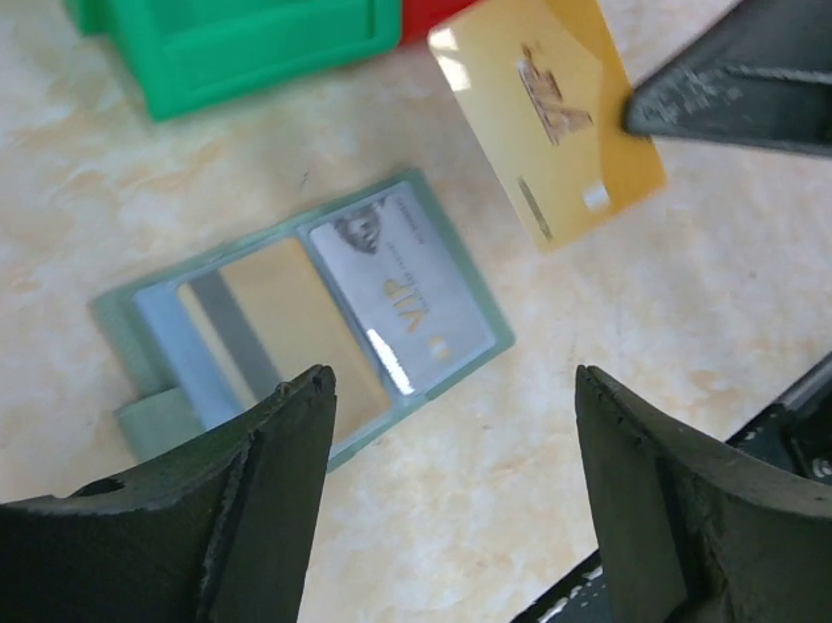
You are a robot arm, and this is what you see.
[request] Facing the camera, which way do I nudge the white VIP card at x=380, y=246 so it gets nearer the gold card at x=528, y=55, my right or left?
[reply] left
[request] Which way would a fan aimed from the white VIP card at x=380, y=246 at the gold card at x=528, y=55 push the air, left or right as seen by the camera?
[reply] right
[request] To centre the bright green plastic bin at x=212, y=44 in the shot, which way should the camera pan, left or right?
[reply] left
